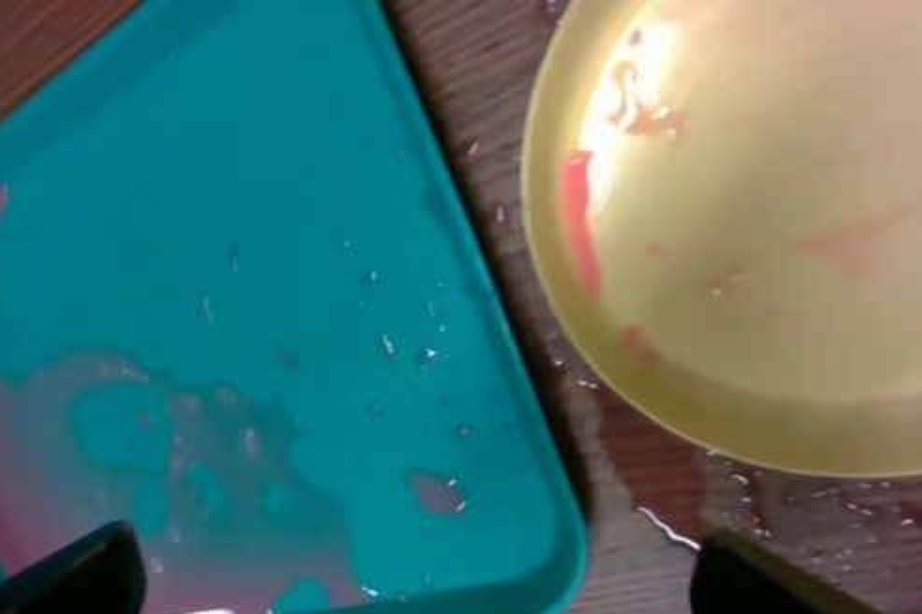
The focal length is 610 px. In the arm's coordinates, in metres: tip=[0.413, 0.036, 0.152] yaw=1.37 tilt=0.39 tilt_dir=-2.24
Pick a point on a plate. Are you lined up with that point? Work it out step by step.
Plate: pixel (796, 245)
Spot straight below the gripper: (555, 331)
Gap right in the picture ≈ 0.076 m
Gap up in the picture ≈ 0.037 m
Picture right, in the arm's axes = (cos(yaw), sin(yaw)) = (cos(1.37), sin(1.37)) = (0.199, 0.980)
Picture up, in the arm's axes = (-sin(yaw), cos(yaw)) = (-0.980, 0.199)
Move = gap right × picture right + gap up × picture up = 0.076 × (0.199, 0.980) + 0.037 × (-0.980, 0.199) = (-0.021, 0.082) m
Target = tip + move = (0.413, 0.036) + (-0.021, 0.082) = (0.392, 0.118) m
Distance to move = √((-0.021)² + 0.082²) = 0.085 m
Lined up (within 0.02 m)? 0.085 ≥ 0.02, so no
